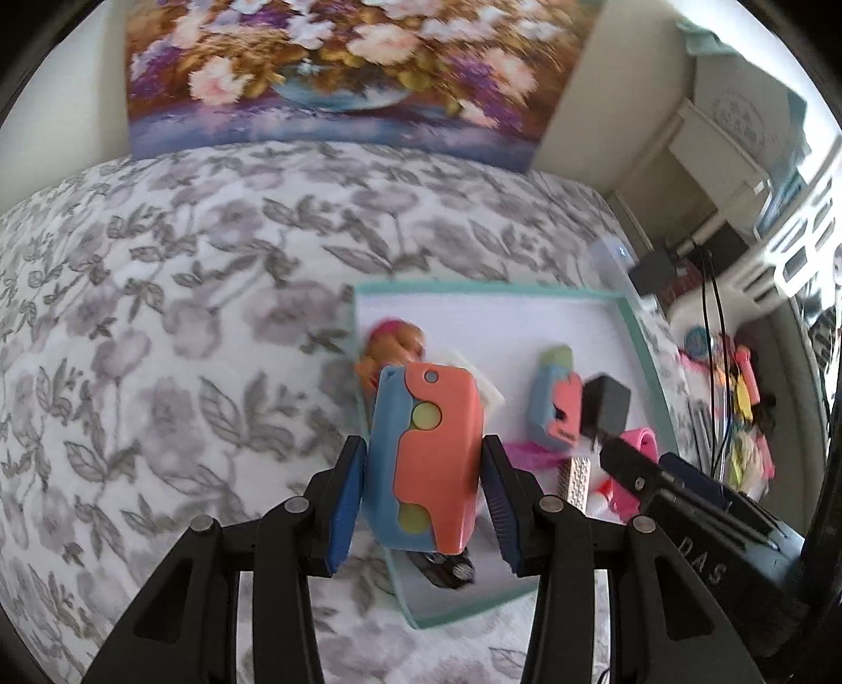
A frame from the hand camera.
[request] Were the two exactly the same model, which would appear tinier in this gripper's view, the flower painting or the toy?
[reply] The flower painting.
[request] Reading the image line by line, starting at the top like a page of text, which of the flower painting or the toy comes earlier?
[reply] The flower painting.
